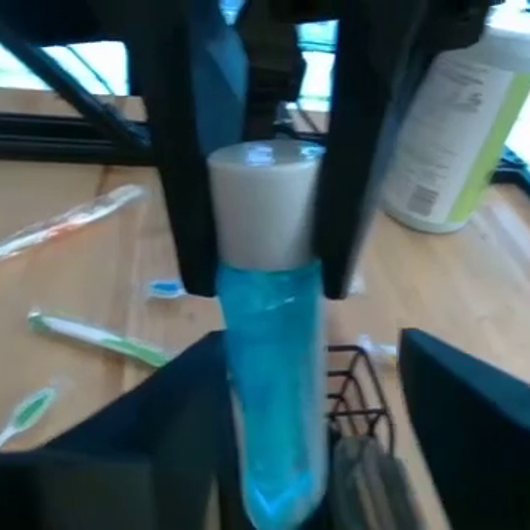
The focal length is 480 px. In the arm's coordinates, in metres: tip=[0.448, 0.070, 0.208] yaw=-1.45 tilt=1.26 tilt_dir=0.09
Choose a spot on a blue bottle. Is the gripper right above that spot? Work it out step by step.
Blue bottle: at (271, 370)
Spot straight below the gripper: (321, 345)
Offset right in the picture ≈ -0.012 m
Offset up in the picture ≈ -0.014 m
Picture right, in the arm's axes = (cos(yaw), sin(yaw)) = (cos(-1.45), sin(-1.45)) = (0.121, -0.993)
Picture up, in the arm's axes = (-sin(yaw), cos(yaw)) = (0.993, 0.121)
Move = offset right × picture right + offset up × picture up = -0.012 × (0.121, -0.993) + (-0.014) × (0.993, 0.121) = (-0.015, 0.010) m
Target = tip + move = (0.448, 0.070) + (-0.015, 0.010) = (0.433, 0.080) m
Length of the move = √((-0.015)² + 0.010²) = 0.018 m
Lined up (within 0.02 m)? 0.018 < 0.02, so yes
